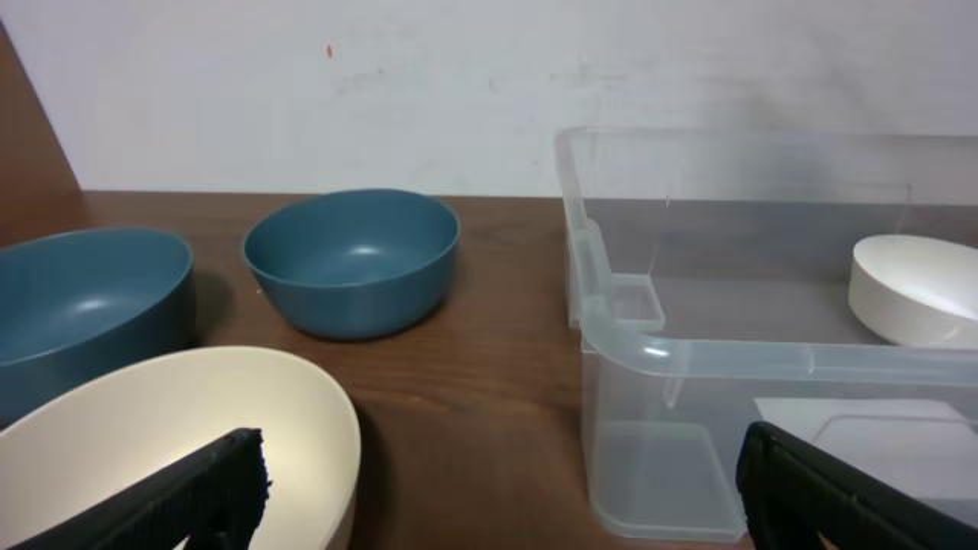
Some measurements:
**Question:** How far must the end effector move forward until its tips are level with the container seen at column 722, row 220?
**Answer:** 31.8 cm

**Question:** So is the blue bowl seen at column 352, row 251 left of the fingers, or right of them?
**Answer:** Left

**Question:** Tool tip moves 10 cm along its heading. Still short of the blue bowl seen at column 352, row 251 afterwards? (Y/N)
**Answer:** Y

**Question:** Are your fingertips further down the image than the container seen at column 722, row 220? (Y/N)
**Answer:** Y

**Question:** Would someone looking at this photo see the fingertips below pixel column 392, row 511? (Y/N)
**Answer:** N

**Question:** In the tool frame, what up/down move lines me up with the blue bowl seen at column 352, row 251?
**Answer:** Down by 11.3 cm

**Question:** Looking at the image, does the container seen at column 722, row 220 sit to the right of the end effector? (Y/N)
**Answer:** Y

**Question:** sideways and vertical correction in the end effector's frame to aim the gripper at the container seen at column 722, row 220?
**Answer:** Right by 19.0 cm, then down by 6.7 cm

